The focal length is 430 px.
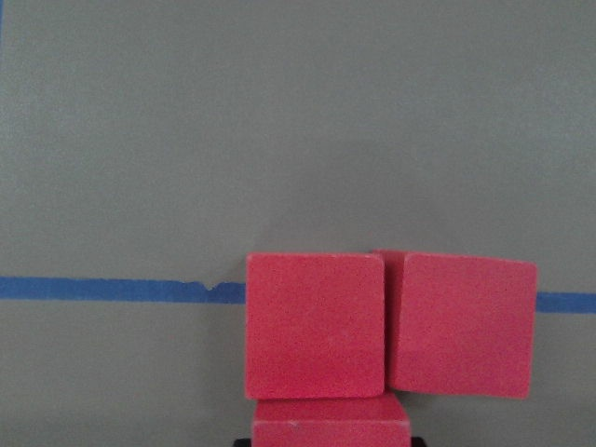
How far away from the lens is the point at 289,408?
6.00 inches

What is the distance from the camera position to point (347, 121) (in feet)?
0.695

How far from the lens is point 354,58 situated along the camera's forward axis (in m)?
0.214

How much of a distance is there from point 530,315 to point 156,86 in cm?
18.8

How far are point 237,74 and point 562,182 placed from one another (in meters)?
0.171

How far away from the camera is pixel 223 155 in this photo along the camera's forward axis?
20.6 centimetres

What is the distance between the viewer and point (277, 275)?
0.157 metres

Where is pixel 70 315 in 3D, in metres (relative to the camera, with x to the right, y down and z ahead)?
(-0.103, 0.041, 0.196)

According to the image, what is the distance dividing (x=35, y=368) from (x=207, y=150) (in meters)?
0.125

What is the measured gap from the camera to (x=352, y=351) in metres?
0.158

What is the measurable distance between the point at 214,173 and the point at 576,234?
0.602ft

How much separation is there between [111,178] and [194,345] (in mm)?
87

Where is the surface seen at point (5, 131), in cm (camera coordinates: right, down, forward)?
(-13.5, -4.3, 19.8)

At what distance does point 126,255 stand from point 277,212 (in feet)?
0.239

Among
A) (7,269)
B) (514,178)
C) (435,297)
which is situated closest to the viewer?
(435,297)

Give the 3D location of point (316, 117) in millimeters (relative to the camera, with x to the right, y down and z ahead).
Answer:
(9, -52, 211)

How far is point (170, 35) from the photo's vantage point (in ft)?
0.679

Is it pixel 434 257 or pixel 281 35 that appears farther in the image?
pixel 281 35

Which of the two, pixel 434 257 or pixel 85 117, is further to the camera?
pixel 85 117

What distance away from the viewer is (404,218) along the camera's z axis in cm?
21.1

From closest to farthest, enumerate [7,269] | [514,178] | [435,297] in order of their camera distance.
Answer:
[435,297] < [7,269] < [514,178]

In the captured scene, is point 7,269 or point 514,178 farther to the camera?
point 514,178

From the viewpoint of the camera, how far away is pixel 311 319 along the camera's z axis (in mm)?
157
